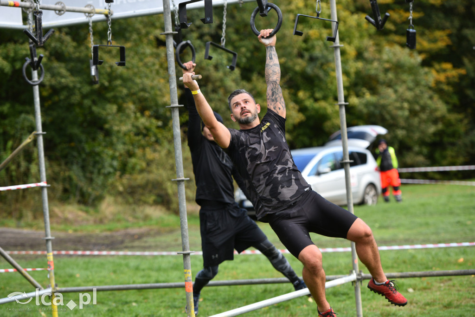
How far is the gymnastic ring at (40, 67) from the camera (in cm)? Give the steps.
Edge pixels: (30, 59), (30, 84)
Physical span ~ 27.0 cm
Apparent span = 84 - 59 = 25 px
Focal length ~ 970 px
Distance = focal length * physical span / apparent span = 970 * 27.0 / 25 = 1047.6 cm
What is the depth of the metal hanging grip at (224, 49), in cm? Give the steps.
Edge pixels: (205, 48), (236, 62)
Physical span ~ 33.3 cm
Apparent span = sqrt((236 - 205)**2 + (62 - 48)**2) = 34 px
Distance = focal length * physical span / apparent span = 970 * 33.3 / 34 = 950.0 cm
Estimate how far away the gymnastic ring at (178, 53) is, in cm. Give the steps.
Edge pixels: (186, 40), (185, 69)
Physical span ~ 22.9 cm
Apparent span = sqrt((186 - 185)**2 + (69 - 40)**2) = 29 px
Distance = focal length * physical span / apparent span = 970 * 22.9 / 29 = 766.0 cm
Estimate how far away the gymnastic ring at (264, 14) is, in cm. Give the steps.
Edge pixels: (266, 2), (266, 38)
Physical span ~ 29.4 cm
Apparent span = 38 - 2 = 36 px
Distance = focal length * physical span / apparent span = 970 * 29.4 / 36 = 792.2 cm
